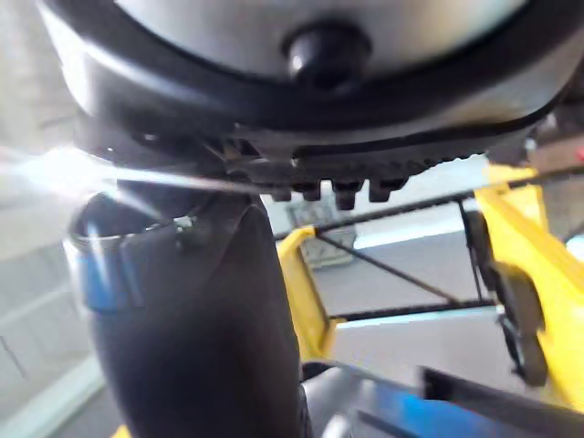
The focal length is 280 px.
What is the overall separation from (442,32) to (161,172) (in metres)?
0.062

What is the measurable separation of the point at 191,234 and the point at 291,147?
0.031 m

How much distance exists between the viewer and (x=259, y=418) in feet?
0.250

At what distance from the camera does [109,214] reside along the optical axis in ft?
0.211

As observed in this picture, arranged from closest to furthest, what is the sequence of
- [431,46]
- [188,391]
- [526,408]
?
[431,46] → [188,391] → [526,408]

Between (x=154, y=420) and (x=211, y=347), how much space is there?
0.085 feet

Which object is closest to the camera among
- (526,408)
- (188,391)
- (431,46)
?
(431,46)

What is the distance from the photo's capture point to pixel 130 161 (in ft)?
0.211

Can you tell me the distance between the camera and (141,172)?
0.211ft

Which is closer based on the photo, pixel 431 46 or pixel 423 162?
pixel 431 46

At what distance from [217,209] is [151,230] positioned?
0.015 m

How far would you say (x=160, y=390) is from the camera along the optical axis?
0.069m

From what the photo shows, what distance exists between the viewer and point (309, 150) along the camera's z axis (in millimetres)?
63

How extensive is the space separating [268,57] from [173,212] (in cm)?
4.0

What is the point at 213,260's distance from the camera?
0.227ft

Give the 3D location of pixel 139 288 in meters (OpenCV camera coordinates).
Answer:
(-0.035, 0.015, 0.062)

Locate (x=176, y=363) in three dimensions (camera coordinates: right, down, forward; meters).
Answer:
(-0.029, 0.034, 0.066)

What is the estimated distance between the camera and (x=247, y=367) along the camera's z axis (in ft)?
0.245

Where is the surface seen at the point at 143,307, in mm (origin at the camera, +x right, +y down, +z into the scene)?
(-35, 19, 62)

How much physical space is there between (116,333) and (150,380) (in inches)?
0.61

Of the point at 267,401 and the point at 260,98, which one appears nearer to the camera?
the point at 260,98

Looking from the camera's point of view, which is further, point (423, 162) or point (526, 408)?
point (526, 408)

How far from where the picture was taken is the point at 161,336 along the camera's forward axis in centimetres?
6.4
